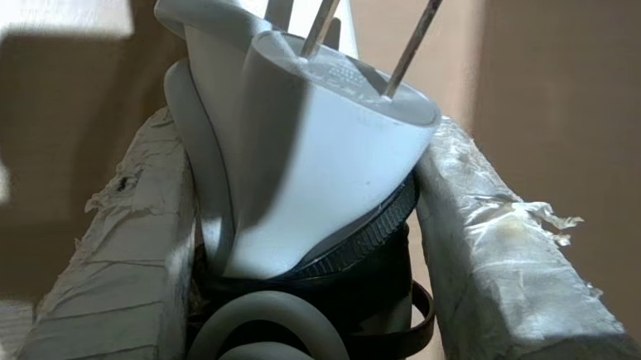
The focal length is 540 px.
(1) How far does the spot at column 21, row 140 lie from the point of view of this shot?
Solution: 37.1 cm
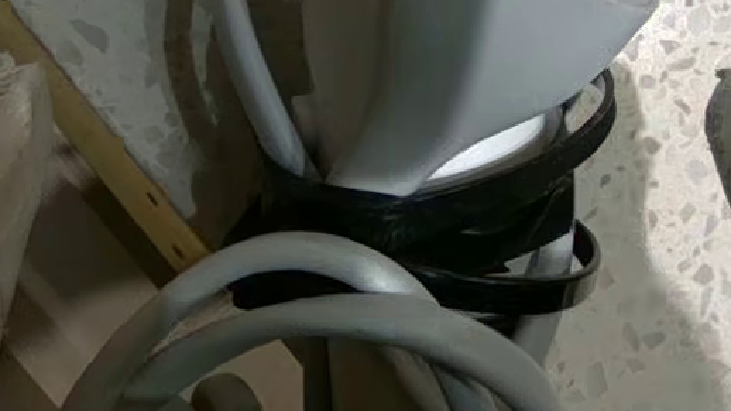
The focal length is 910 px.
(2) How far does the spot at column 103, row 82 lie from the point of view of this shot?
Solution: 15.4 cm
